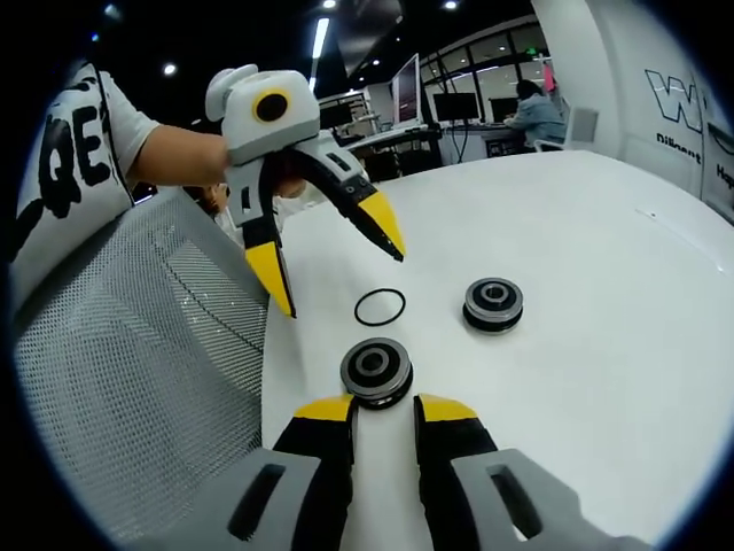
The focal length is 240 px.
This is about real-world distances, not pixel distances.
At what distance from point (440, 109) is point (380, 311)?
2.628 m

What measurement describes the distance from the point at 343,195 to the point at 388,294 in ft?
0.307

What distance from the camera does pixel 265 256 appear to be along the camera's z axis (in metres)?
0.137

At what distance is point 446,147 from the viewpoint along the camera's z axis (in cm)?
195.8

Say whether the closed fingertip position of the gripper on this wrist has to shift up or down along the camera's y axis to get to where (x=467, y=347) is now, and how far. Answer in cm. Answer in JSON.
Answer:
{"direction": "up", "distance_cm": 2.0}

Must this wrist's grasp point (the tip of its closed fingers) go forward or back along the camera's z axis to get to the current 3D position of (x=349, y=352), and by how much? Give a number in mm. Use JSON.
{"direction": "forward", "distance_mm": 22}

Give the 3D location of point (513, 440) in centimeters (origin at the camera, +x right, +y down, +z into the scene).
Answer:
(6.9, 8.0, 9.0)

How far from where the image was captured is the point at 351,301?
0.218m

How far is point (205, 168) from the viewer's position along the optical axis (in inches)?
7.67

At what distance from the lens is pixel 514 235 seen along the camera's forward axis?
0.785 ft

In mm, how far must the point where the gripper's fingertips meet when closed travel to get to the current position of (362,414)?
20

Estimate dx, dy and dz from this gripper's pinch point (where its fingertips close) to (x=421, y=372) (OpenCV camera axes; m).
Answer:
(0.023, -0.006, 0.017)

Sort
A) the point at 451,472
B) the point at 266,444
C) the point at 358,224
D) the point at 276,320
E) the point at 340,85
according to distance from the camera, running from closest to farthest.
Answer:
the point at 451,472, the point at 266,444, the point at 358,224, the point at 276,320, the point at 340,85

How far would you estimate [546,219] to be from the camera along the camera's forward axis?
9.91 inches

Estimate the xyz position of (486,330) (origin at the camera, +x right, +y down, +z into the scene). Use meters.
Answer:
(0.072, 0.032, 0.149)

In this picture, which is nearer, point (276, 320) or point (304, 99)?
point (304, 99)

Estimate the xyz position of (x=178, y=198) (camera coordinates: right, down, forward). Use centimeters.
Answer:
(-23.9, -10.1, 20.3)

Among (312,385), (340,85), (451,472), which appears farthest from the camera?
(340,85)

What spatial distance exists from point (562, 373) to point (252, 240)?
21.0 centimetres

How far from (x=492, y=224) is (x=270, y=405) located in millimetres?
298

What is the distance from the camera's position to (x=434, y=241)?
0.268 metres

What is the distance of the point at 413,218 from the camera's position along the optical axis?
33.4 centimetres

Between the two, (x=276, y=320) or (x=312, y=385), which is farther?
(x=276, y=320)

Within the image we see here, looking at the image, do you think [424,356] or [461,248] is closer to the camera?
[424,356]

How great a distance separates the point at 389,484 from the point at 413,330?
0.355ft

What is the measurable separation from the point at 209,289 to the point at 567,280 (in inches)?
13.75

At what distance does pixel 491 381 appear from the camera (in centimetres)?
12.3
